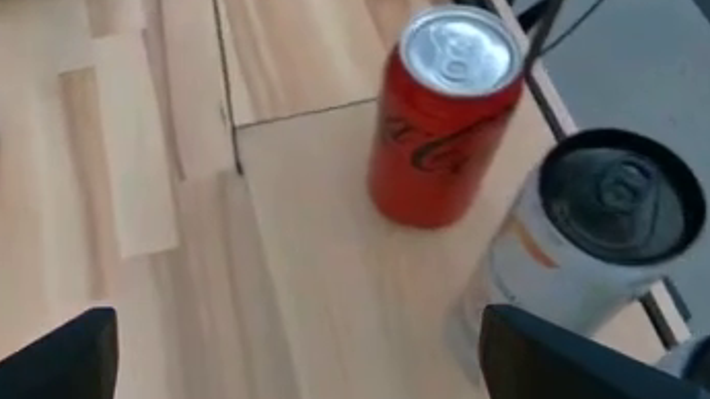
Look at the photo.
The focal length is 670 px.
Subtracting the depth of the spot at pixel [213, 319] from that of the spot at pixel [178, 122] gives 7.4cm.
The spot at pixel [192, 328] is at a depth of 41.6cm.
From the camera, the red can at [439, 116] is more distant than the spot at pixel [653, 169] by 6.3cm.
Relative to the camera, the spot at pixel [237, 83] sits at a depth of 51.6cm.
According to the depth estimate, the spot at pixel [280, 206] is 41.3cm from the camera.
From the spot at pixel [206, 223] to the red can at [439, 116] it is 20.3cm.
